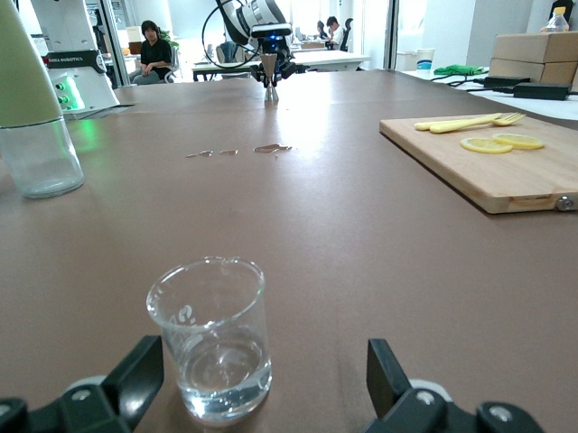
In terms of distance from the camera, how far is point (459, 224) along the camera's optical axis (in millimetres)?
304

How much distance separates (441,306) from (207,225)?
0.684 feet

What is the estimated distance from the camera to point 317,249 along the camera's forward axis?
0.280m

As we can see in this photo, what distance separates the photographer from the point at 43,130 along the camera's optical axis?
0.389m

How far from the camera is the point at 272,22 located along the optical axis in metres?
0.919

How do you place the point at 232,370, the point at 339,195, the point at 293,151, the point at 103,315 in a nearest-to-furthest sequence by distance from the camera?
the point at 232,370 → the point at 103,315 → the point at 339,195 → the point at 293,151

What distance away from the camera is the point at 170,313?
0.512ft

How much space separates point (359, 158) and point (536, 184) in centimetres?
21.0

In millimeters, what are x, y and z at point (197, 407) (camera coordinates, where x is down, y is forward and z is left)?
(80, 146, 39)

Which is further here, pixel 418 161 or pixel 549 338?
pixel 418 161

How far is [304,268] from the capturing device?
0.257 m

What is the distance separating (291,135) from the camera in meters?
0.610

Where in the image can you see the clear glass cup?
[213, 334]

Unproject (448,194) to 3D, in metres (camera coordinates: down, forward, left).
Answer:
(-0.024, 0.359, -0.162)

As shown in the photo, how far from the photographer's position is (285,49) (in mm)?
919

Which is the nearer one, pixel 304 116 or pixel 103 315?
pixel 103 315

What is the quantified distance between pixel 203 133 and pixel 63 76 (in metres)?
0.474

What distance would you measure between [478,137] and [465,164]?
0.125 m
